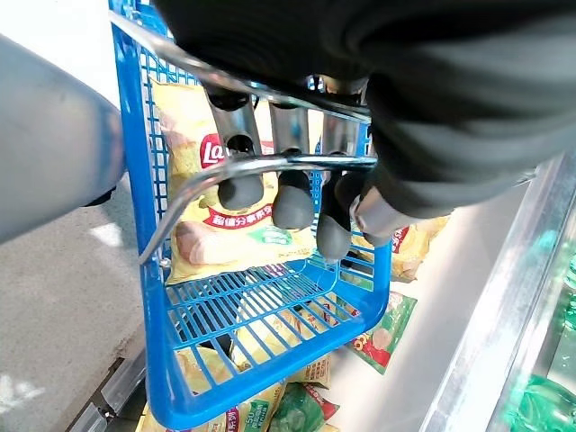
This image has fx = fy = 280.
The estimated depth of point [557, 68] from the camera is 4.0 centimeters.
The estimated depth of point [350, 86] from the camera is 9.8 centimeters.
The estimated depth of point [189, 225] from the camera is 26.6 centimeters.
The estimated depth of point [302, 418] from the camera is 53.0 centimeters.
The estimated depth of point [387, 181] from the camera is 7.9 centimeters.
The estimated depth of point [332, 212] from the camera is 12.7 centimeters.
